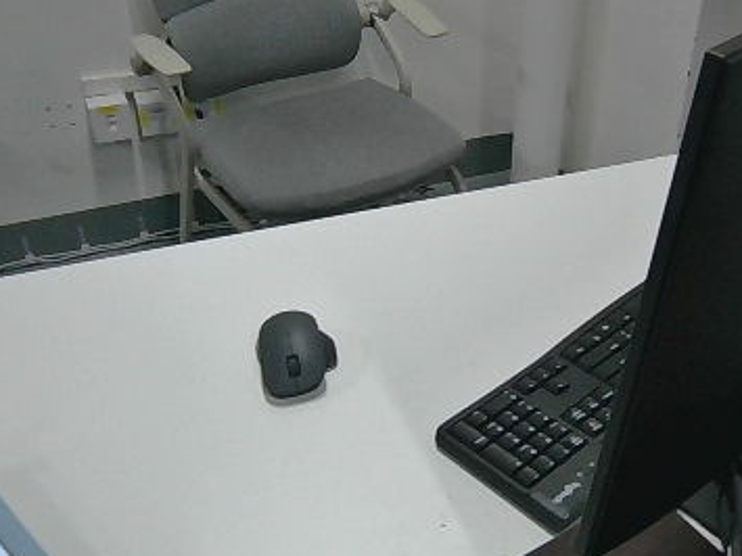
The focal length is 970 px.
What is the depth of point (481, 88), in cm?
250.6
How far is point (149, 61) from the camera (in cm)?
173.0
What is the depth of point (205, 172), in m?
1.90
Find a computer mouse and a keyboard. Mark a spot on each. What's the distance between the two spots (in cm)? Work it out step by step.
Computer mouse: at (295, 354), depth ≈ 87.0 cm
Keyboard: at (531, 437), depth ≈ 80.9 cm
Difference across the image ≈ 21.9 cm
Depth difference = 87.0 - 80.9 = 6.1 cm
Distance = √(difference across the image² + depth difference²) = √(21.9² + 6.1²) = 22.7 cm
